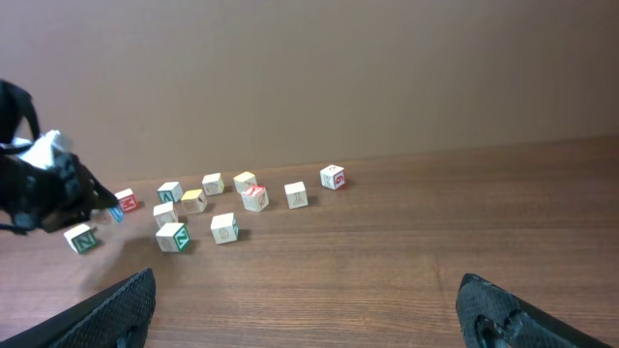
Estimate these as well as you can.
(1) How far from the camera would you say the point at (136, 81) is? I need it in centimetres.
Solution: 61.4 cm
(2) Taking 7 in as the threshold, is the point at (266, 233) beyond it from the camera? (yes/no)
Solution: yes
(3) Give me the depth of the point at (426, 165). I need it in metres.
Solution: 0.549 m
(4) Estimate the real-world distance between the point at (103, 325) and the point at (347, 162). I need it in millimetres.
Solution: 560 mm
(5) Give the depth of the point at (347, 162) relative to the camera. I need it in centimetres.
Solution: 61.4 cm
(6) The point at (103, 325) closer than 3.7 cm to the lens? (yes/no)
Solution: no
